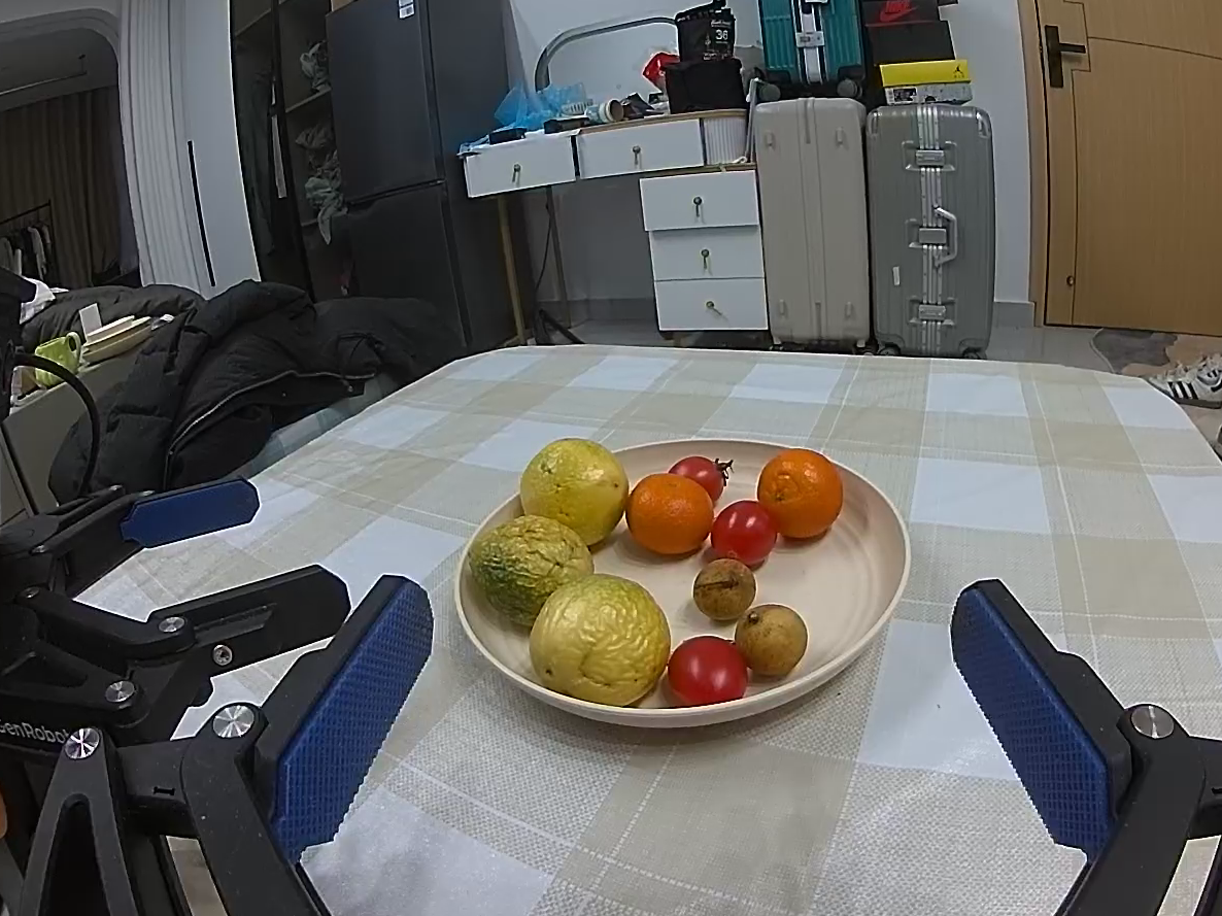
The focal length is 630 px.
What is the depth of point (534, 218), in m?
2.465
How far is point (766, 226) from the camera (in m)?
1.779
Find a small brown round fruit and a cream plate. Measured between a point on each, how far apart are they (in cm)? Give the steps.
Small brown round fruit: pixel (722, 589), depth ≈ 24.3 cm
Cream plate: pixel (843, 580), depth ≈ 26.7 cm
Difference in the image plane ≈ 5.5 cm
Depth difference = 26.7 − 24.3 = 2.4 cm
Distance = √(difference in the image plane² + depth difference²) = √(5.5² + 2.4²) = 6.0 cm
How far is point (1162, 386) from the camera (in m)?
1.365
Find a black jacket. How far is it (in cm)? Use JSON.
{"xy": [264, 357], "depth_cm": 71.6}
